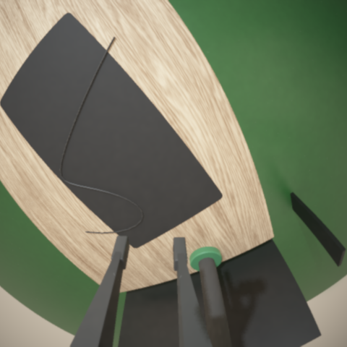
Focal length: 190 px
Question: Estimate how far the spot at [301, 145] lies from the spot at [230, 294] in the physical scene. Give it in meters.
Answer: Roughly 1.26 meters.

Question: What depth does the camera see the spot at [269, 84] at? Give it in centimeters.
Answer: Roughly 104 centimeters.

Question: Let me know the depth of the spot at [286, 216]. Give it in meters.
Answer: Roughly 1.50 meters.

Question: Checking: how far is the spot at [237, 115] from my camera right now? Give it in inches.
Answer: Roughly 44 inches.

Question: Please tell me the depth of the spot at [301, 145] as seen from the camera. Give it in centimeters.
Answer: Roughly 123 centimeters.

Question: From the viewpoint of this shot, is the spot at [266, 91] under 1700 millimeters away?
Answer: Yep.

